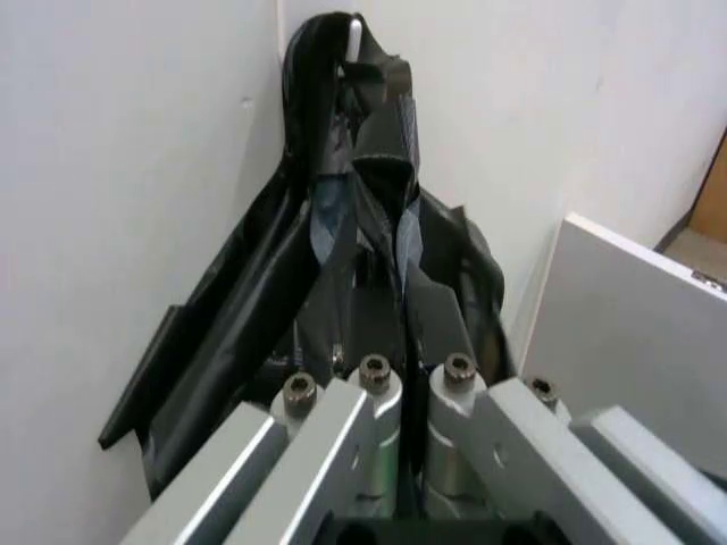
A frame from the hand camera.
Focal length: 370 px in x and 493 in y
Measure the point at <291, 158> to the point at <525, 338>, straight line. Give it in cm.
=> Somewhere around 54.9 centimetres.
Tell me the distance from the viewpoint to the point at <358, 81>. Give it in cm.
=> Close to 20.4 centimetres.
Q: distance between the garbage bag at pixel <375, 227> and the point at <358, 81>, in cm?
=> I get 10.4 centimetres.
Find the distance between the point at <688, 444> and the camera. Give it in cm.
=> 48.3 centimetres from the camera.
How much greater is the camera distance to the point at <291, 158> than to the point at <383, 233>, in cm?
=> Around 9.3 centimetres deeper.
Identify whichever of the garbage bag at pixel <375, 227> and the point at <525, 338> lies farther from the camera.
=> That would be the point at <525, 338>.
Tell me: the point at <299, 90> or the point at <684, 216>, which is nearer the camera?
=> The point at <299, 90>.
